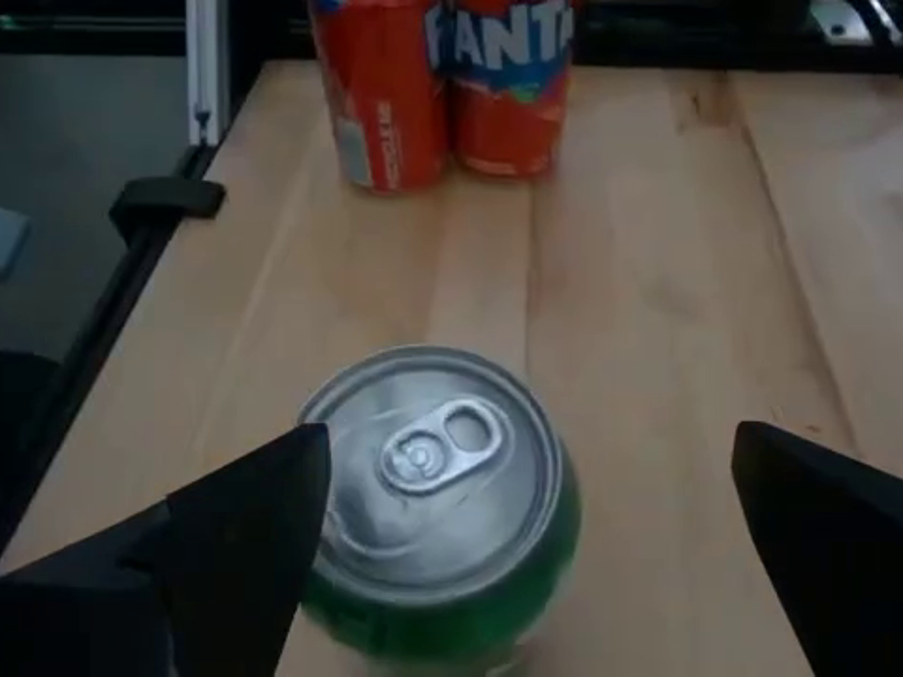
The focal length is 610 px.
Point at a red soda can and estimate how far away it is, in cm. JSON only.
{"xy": [512, 64], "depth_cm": 29.9}
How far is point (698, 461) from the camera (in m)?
0.252
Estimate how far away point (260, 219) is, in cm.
34.9
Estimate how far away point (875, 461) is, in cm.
24.9
